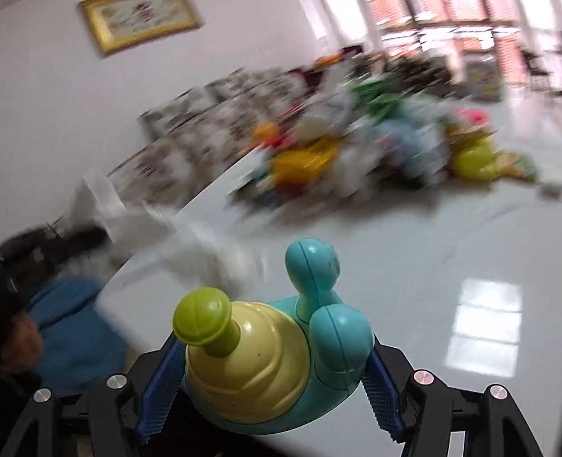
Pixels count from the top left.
In this picture, how far from the camera is the surface at [327, 162] (mm)?
Around 354mm
In this picture, how far from the camera is the surface at [307, 31] (mm)?
Around 3179mm
How far back from the lens is the surface at [157, 364] (mm)?
Around 76mm
How far from the camera would you say the surface at [471, 270] is (mm)?
Around 206mm
what is distance between the surface at [327, 162] and the surface at [389, 279]
In mm, please.
Around 179mm
Please estimate how far the surface at [157, 364] lies from the surface at [471, 270]. In mm, please.
Around 248mm
Quick sanity check: the surface at [389, 279] more than 380mm out from the camera? Reply YES or NO.
NO
Could you estimate how far the surface at [400, 284] is from the camera (mm)?
Around 228mm
